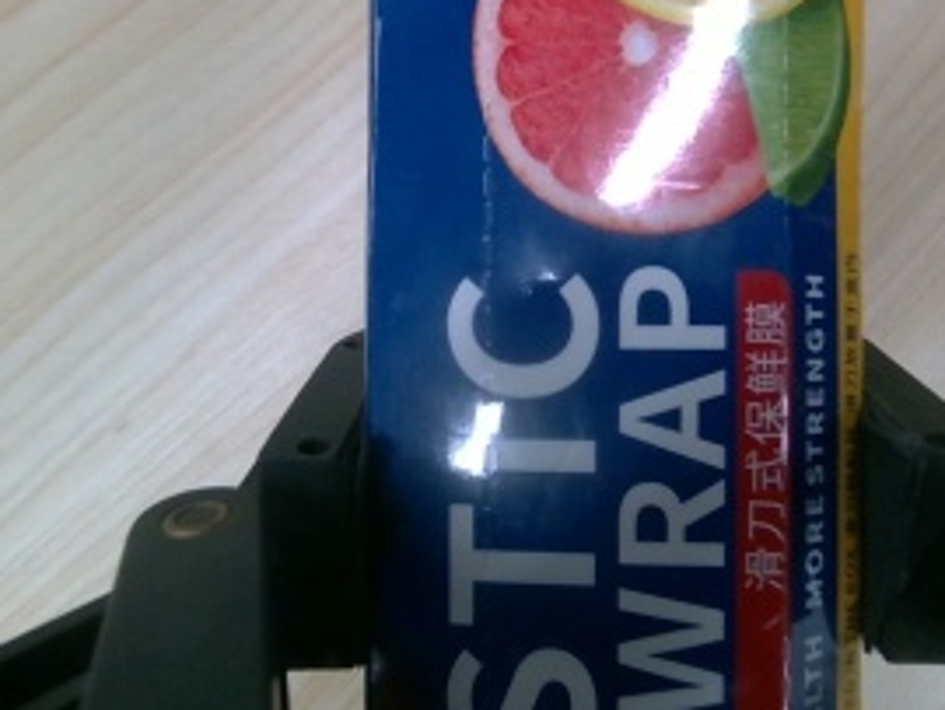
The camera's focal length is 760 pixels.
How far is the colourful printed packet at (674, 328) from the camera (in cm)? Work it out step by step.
Actual span ≈ 4.8 cm
Edge pixels: (369, 328), (855, 328)
Apparent span = 855 - 369 = 486 px
Depth = focal length × actual span / apparent span = 760 × 4.8 / 486 = 7.5 cm
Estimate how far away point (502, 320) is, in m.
0.074
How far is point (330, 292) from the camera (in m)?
0.169
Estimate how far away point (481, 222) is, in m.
0.074
